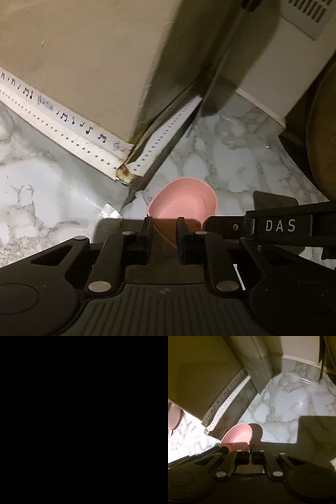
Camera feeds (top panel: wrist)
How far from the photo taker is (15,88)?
17.4cm

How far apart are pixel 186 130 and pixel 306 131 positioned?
199mm

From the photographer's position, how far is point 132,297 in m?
0.055

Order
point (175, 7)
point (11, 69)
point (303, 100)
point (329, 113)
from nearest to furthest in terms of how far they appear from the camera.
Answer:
1. point (175, 7)
2. point (11, 69)
3. point (329, 113)
4. point (303, 100)

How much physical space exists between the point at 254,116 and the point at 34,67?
1.053 ft

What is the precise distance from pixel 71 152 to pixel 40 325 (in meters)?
0.145

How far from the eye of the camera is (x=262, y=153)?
13.70 inches

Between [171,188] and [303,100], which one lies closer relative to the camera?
[171,188]

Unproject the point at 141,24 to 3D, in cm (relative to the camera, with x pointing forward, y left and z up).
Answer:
(9.6, 1.3, 7.5)

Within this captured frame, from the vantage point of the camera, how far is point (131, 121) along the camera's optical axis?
14.4cm

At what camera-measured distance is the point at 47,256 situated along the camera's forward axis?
7.3 centimetres

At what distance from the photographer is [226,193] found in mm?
268

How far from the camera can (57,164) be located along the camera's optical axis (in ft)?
0.657

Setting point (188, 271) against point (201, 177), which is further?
point (201, 177)

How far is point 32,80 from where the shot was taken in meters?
0.162

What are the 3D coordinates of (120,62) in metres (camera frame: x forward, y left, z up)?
(0.117, 0.028, 0.062)

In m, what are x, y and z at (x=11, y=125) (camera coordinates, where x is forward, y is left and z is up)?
(0.200, 0.178, 0.049)

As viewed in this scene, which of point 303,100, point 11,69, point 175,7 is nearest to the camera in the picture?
point 175,7

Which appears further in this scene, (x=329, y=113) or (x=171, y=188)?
(x=329, y=113)

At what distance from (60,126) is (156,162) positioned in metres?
0.114

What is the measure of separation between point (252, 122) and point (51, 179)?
31.3 centimetres

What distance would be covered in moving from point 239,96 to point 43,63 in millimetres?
288

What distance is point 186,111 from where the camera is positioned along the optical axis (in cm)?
24.1
